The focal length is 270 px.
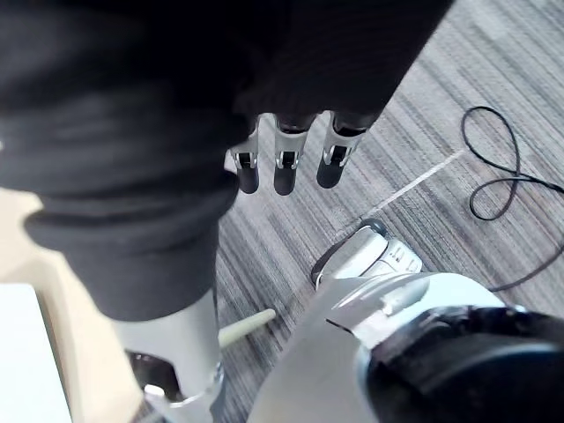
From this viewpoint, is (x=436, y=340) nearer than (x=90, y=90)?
No

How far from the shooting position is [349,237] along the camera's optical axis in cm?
56.9

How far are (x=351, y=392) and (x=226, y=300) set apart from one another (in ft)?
1.85

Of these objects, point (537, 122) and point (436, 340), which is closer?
point (436, 340)

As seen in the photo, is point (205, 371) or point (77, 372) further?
point (77, 372)

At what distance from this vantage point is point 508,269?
48.3 centimetres

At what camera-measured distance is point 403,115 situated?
1.855 ft

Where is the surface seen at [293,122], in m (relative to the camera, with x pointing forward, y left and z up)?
(0.123, -0.009, 0.046)

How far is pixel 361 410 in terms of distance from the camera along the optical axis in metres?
0.10

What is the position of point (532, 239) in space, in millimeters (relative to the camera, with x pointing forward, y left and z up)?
(477, -469, -30)

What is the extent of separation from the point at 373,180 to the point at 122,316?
0.57 m

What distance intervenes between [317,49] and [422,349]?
0.12m

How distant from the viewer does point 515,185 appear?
19.44 inches

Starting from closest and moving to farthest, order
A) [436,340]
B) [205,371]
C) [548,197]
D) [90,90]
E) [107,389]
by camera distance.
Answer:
[90,90] → [205,371] → [436,340] → [107,389] → [548,197]

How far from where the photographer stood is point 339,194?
0.59 meters

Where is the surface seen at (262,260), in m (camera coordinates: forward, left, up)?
(0.621, 0.031, -0.089)

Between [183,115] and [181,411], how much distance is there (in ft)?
0.25

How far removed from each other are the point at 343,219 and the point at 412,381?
1.620 feet

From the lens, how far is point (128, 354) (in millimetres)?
66

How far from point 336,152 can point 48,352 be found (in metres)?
0.30

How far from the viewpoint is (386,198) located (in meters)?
0.56

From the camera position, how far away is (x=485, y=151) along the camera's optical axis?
51.4 centimetres

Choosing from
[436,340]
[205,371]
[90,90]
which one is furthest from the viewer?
[436,340]
